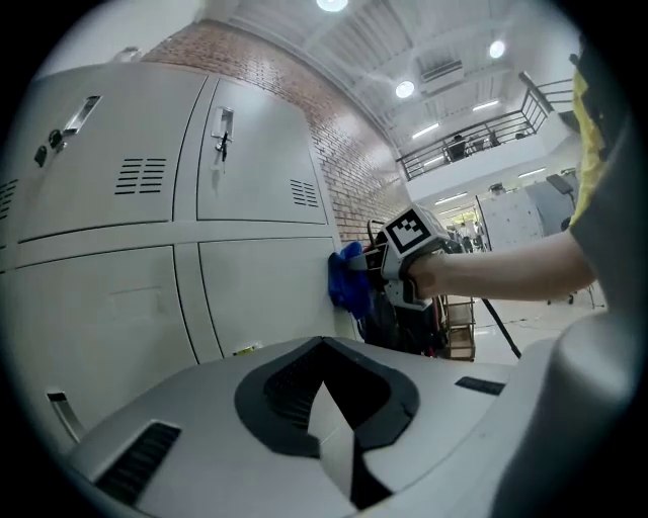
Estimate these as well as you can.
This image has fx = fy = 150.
Question: Which one's further back, the spot at <211, 333> or the spot at <385, 148>?
Answer: spot at <385, 148>

Question: I want to know how far the spot at <306, 327> is from the camera. Report lengths in metres. Just the number.
Answer: 0.25

Question: Estimate the distance that separates the spot at <385, 148> and the spot at <211, 333>. Report lengths in metres. Just the number.
Answer: 5.05

Question: what depth is the spot at <449, 183> at
Report lengths in metres. Just the number.
Answer: 3.41

Question: Find the distance between the spot at <352, 198> and the camera. Report lengths in metres. Just the number.
Answer: 1.39

